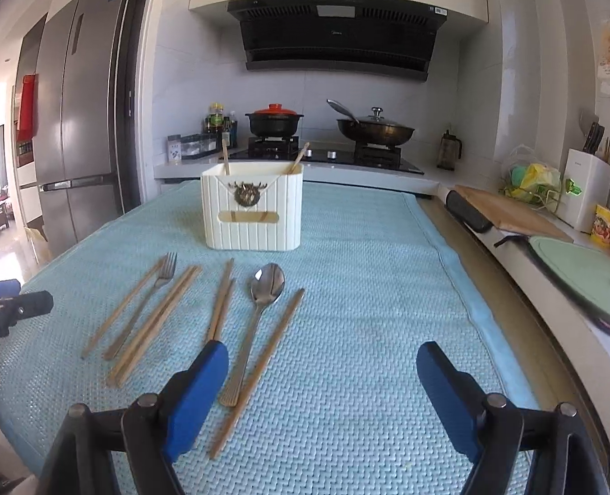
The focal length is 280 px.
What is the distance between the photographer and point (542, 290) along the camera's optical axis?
267 mm

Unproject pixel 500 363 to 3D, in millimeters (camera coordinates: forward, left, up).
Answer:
(224, -209, -122)

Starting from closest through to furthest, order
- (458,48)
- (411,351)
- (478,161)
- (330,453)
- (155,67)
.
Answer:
(330,453) → (411,351) → (155,67) → (478,161) → (458,48)

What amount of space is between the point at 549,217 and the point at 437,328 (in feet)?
2.231

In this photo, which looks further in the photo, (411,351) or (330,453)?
(411,351)

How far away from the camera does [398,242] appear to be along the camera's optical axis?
0.491 meters

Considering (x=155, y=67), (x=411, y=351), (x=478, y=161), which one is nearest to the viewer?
(x=411, y=351)

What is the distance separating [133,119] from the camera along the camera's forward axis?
0.773 metres

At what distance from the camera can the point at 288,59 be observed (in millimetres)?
1103

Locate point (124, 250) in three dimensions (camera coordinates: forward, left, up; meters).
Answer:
(0.430, 0.330, -0.001)

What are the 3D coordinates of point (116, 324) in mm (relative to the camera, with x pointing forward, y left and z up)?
(263, 224, -86)

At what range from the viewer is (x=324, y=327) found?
286mm

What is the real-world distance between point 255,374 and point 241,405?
1.36 inches

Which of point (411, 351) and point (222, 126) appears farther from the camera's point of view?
point (222, 126)

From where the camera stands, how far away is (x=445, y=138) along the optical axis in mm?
1113

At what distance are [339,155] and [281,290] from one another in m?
0.862

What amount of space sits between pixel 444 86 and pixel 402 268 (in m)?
1.220

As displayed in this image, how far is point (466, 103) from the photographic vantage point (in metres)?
0.990

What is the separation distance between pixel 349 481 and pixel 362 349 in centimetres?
13.6

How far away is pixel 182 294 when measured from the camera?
0.326m

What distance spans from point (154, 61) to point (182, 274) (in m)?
0.905

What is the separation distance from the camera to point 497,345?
24.8 centimetres

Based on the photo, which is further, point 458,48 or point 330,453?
point 458,48
